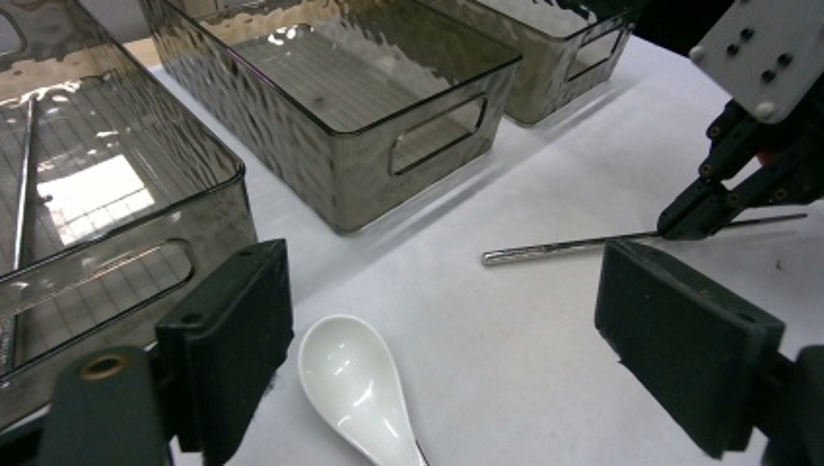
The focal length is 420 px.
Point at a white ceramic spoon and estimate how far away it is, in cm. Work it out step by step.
Location: (352, 381)
Opposite edges: (315, 410), (400, 383)
Size in pixels = √((400 − 315)² + (410 − 383)²) = 89 px
Physical size ≈ 4.0 cm
Depth = focal length × physical size / size in pixels = 420 × 4.0 / 89 = 18.9 cm
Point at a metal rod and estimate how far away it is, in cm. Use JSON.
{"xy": [26, 175], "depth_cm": 26.1}
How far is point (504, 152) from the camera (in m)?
0.329
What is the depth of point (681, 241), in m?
0.285
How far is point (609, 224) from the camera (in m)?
0.289
